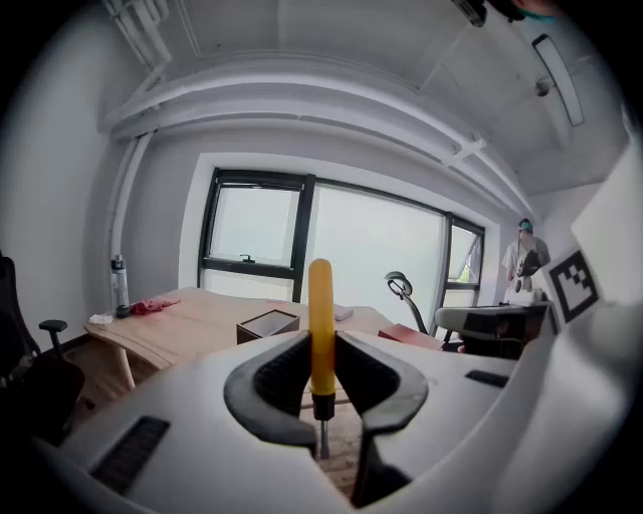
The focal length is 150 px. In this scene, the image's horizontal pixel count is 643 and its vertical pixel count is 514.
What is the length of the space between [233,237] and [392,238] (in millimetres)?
1568

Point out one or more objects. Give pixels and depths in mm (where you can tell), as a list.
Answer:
- metal shaft (324, 436)
- yellow-handled screwdriver (320, 322): 101 mm
- container (267, 325): 451 mm

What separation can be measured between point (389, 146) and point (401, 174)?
0.845 ft

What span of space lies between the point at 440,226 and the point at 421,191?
27.23 inches

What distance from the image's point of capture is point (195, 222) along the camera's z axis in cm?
104.1

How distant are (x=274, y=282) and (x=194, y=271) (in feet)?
2.401

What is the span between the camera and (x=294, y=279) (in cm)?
127.9

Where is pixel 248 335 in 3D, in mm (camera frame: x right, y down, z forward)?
(-210, 230, 392)

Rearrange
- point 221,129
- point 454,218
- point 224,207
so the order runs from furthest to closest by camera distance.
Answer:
point 454,218 > point 224,207 > point 221,129

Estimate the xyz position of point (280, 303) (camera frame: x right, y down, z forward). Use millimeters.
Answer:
(-255, 299, 937)

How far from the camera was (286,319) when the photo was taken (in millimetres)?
519

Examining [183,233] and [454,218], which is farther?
[454,218]

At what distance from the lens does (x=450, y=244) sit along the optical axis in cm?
152.9

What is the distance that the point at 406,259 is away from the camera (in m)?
1.525

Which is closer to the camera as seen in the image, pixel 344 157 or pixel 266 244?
pixel 344 157

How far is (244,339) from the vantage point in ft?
1.303

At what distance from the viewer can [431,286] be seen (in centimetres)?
158.6

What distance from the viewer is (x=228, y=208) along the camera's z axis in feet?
4.171
